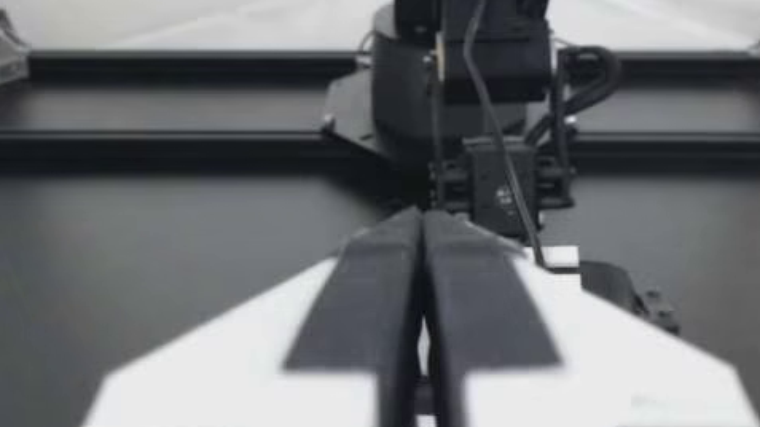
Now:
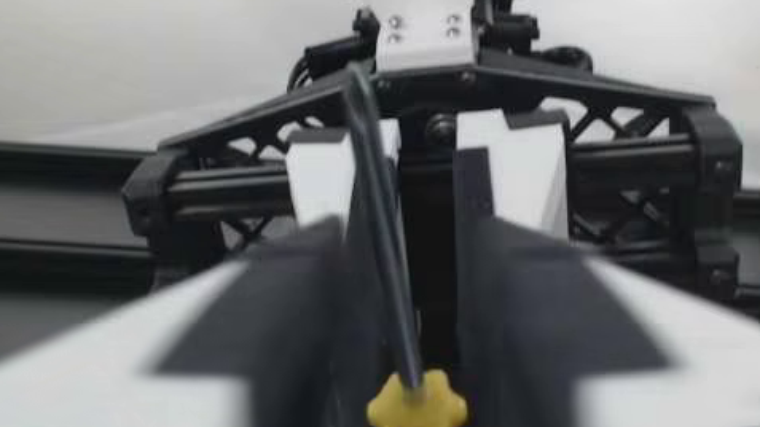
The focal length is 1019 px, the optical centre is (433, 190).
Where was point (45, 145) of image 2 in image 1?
[112, 50]
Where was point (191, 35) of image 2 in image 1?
out of view
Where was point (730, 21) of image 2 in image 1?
out of view
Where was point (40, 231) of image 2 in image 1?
[119, 123]
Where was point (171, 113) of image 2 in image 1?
[218, 16]
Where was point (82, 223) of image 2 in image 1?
[153, 115]
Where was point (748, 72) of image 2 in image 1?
out of view
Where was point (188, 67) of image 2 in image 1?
out of view
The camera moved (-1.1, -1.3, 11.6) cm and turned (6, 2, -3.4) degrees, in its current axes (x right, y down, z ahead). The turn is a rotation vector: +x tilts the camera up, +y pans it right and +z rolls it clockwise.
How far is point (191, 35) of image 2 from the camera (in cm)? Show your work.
In image 1: out of view, so can't triangulate
Depth ≈ 84.8 cm
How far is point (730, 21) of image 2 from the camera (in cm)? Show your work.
In image 1: out of view, so can't triangulate
Depth ≈ 80.7 cm
